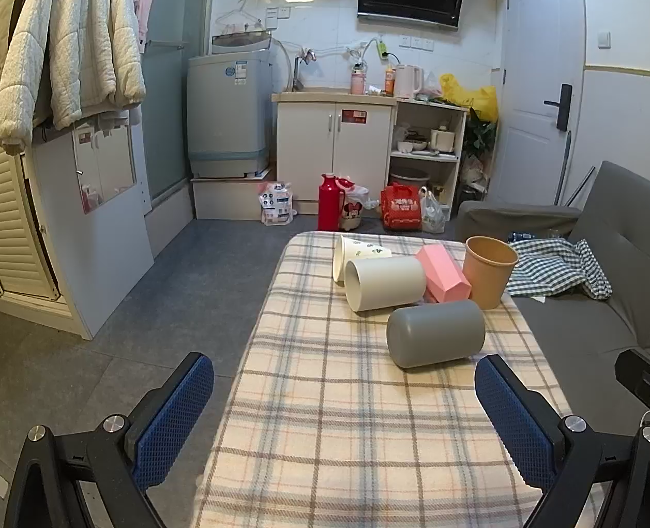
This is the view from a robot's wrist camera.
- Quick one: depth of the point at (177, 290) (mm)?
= 1353
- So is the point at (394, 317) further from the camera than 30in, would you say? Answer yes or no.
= No
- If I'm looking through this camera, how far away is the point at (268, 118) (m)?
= 1.922
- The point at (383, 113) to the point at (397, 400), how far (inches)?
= 71.8
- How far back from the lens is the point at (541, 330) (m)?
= 0.691
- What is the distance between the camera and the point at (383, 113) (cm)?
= 176.7
